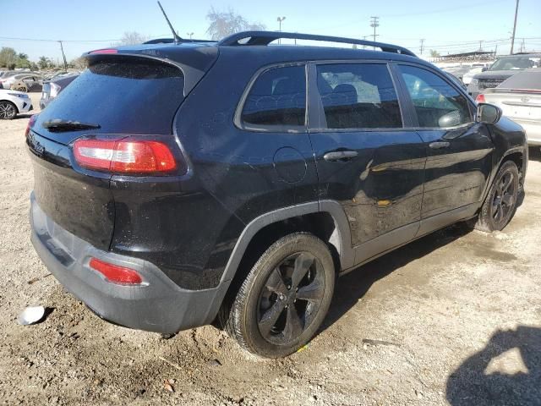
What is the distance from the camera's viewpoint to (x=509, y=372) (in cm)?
263

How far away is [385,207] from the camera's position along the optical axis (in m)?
3.12

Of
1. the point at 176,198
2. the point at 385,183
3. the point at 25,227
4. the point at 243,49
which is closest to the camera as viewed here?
the point at 176,198

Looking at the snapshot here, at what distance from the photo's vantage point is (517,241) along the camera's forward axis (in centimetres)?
458

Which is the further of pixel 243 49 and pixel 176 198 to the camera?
pixel 243 49

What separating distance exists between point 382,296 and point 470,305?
63 centimetres

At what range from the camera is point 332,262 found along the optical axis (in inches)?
113

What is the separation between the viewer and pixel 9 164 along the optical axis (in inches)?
310

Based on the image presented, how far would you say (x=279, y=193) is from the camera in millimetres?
2402

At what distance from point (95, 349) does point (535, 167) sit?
765 centimetres

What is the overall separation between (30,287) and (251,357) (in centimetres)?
190

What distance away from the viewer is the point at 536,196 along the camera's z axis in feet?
20.3

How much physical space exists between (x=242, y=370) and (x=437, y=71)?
278 centimetres

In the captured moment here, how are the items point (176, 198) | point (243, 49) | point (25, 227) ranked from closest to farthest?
1. point (176, 198)
2. point (243, 49)
3. point (25, 227)

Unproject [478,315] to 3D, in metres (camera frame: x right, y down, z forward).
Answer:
(1.48, 0.80, 3.23)

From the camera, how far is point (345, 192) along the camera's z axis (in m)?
2.77

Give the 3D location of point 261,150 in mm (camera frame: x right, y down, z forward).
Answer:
(-46, -268, 2346)

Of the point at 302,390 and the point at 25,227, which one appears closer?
the point at 302,390

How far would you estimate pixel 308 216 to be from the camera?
2.74 m

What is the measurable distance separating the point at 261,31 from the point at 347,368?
2.06 m

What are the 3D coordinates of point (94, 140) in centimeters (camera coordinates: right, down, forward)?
(-82, -29, 210)

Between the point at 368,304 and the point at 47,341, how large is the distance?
2.20 m
